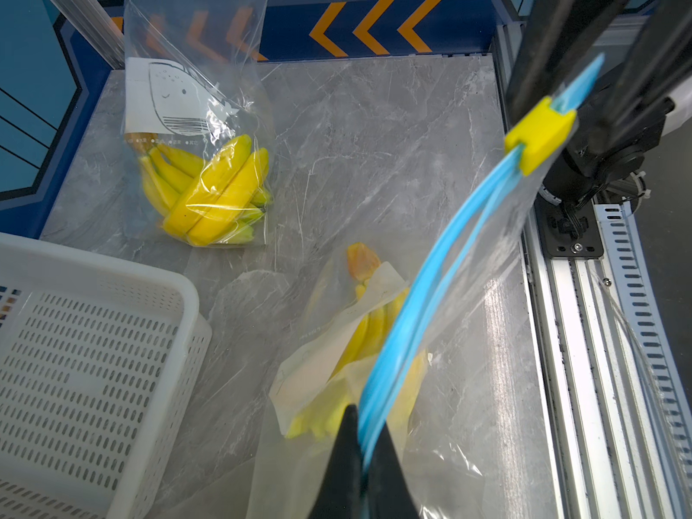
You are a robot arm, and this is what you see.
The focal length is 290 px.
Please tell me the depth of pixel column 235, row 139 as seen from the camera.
approximately 36.4 centimetres
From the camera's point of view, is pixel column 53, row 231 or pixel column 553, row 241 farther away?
pixel column 53, row 231
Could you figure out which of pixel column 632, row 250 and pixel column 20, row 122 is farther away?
pixel column 20, row 122
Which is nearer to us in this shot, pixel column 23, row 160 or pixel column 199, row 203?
pixel column 199, row 203
